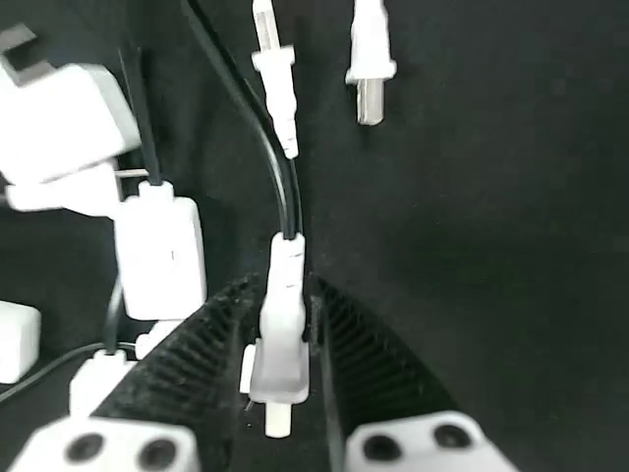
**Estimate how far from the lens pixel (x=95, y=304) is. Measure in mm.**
197 mm

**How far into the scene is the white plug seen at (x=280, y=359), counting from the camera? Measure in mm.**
123 mm

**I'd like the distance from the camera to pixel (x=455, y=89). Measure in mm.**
174 mm

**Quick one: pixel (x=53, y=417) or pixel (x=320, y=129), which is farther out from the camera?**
pixel (x=53, y=417)

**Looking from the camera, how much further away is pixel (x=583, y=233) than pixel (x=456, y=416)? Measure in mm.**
118 mm

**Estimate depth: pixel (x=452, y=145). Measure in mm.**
182 mm

